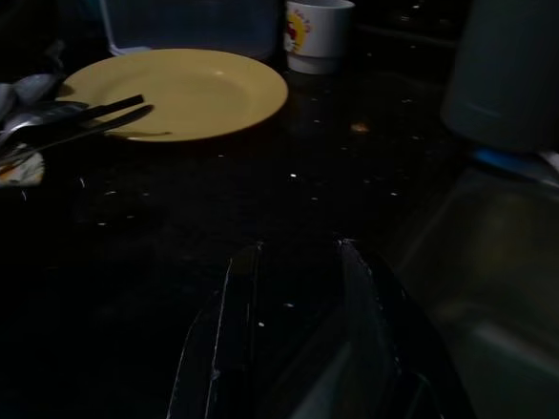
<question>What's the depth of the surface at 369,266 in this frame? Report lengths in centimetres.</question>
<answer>Around 9.0 centimetres</answer>
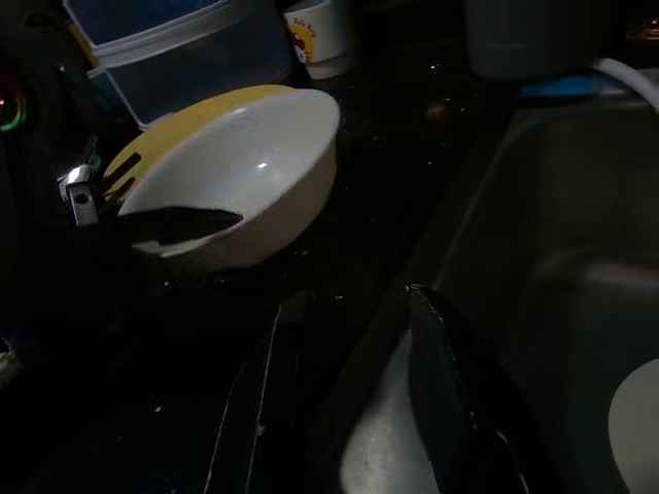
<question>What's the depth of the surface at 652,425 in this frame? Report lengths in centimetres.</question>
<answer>Around 29.8 centimetres</answer>
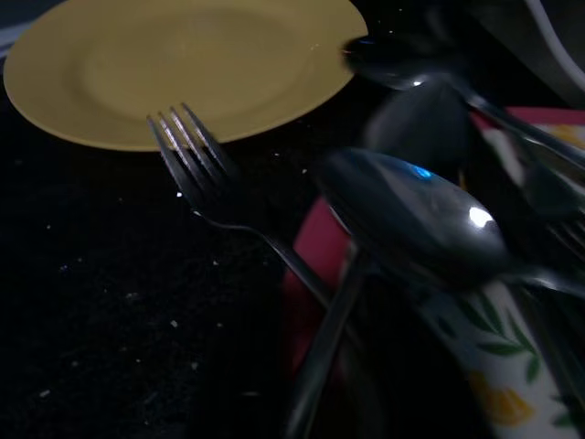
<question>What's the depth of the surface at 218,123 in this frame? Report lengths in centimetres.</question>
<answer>Around 19.2 centimetres</answer>
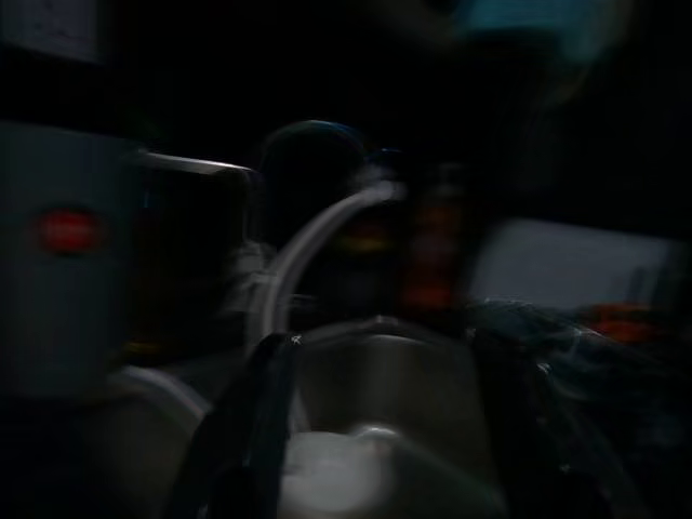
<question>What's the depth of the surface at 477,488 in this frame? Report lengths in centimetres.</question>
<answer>Around 58.9 centimetres</answer>
